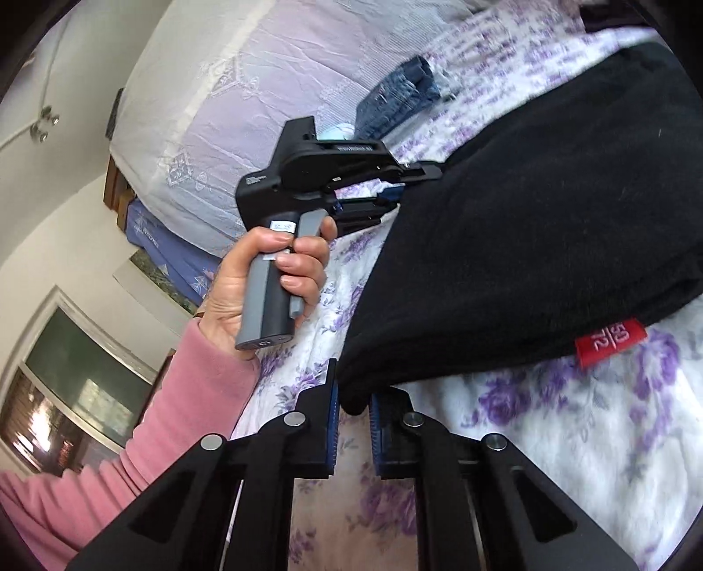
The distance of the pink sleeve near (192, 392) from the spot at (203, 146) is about 1.029 m.
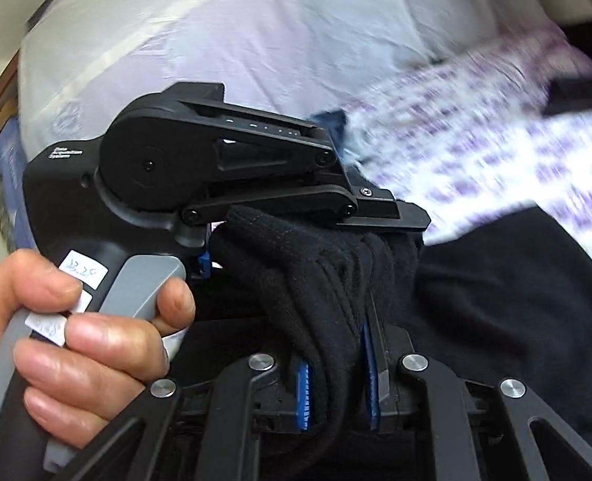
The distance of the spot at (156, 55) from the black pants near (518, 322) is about 1.110 m.
